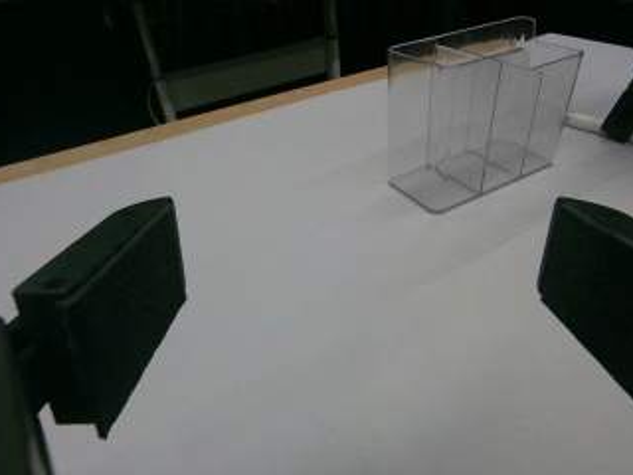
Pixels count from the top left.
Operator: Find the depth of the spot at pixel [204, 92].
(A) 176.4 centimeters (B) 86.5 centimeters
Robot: (A)
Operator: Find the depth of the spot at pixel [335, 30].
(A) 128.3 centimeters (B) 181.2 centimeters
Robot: (B)
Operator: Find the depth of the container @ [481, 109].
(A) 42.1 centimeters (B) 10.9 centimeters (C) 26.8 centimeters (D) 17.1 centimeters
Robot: (C)
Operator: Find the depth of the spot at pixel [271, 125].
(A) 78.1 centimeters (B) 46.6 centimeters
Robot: (B)
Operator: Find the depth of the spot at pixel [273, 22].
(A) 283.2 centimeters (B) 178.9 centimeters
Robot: (B)
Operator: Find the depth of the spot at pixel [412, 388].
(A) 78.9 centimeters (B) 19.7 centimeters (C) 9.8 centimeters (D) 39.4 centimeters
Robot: (B)
